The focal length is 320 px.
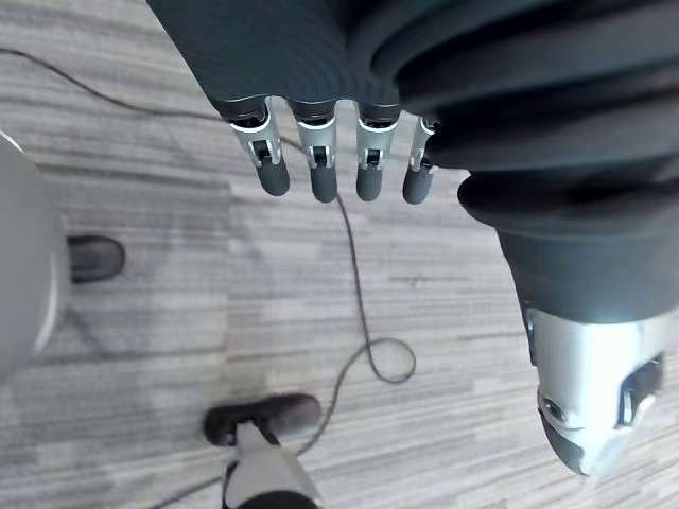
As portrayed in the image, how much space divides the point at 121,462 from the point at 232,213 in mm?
447

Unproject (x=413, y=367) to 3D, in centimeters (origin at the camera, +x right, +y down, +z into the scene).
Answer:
(14.5, 23.2, 71.5)

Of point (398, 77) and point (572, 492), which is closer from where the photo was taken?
point (398, 77)

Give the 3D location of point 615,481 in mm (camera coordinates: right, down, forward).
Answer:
(876, 715, 1036)

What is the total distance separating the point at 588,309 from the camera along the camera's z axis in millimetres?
97

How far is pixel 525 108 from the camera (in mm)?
61

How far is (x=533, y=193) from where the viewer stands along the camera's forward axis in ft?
0.240

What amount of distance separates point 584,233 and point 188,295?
0.602m

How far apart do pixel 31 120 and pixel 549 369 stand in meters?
0.735

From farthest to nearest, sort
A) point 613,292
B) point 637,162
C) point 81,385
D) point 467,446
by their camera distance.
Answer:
point 467,446 > point 81,385 > point 613,292 > point 637,162

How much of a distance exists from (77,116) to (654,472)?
1.934 m

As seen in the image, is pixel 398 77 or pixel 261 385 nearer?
pixel 398 77

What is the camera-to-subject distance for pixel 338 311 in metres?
0.655

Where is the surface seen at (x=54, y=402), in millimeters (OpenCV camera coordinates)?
(-454, 215, 493)

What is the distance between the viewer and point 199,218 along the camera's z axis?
573 millimetres

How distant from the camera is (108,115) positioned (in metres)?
0.536

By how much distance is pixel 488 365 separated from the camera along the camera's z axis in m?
0.803

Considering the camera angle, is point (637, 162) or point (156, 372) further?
point (156, 372)

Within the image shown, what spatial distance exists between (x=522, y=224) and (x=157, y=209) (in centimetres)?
61.5

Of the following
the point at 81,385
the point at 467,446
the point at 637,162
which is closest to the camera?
the point at 637,162

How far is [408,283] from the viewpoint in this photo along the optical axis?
715 millimetres

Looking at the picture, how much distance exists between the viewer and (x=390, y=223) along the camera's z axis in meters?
0.699

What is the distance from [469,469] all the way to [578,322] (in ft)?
2.821
